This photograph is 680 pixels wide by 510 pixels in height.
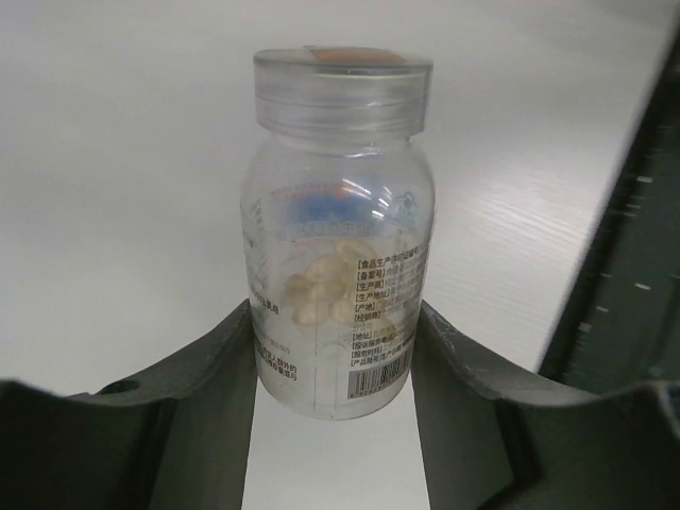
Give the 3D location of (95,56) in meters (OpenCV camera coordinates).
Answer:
(-0.242, -0.196, 0.400)

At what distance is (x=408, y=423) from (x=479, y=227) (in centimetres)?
17.9

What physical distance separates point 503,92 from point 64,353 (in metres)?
0.467

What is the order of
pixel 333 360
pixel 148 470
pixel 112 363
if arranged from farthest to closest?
pixel 112 363
pixel 333 360
pixel 148 470

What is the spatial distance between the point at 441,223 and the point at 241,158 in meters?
0.190

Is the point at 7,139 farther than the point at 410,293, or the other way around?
the point at 7,139

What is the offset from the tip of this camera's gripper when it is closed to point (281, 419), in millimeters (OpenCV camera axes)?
(-53, 124, 215)

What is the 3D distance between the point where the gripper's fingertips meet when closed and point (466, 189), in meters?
0.251

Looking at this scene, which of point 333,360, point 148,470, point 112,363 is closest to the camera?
point 148,470

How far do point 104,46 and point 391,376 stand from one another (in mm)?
442

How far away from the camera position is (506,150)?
0.361 meters

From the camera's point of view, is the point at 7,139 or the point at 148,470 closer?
the point at 148,470

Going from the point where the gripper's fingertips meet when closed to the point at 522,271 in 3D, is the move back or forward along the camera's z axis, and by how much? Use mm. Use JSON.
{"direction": "forward", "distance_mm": 204}

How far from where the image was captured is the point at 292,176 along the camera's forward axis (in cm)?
9.0

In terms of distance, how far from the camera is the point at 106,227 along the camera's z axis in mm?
389

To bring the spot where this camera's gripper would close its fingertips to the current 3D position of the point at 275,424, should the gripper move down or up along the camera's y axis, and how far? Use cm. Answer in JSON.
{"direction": "down", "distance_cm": 12.9}

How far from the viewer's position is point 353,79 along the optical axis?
0.078m

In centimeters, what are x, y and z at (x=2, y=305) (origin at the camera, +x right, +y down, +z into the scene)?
(-32.8, 4.5, 39.5)

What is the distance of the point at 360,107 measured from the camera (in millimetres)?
81

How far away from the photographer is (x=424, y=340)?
11.8cm

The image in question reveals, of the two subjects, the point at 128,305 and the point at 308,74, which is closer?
the point at 308,74

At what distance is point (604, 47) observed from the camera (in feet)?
1.179

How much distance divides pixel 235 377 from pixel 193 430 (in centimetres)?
2.9

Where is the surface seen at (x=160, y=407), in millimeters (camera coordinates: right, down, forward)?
(-29, 24, 65)

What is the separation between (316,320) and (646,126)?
0.387 m

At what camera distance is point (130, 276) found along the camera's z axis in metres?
0.384

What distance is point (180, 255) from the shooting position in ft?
1.249
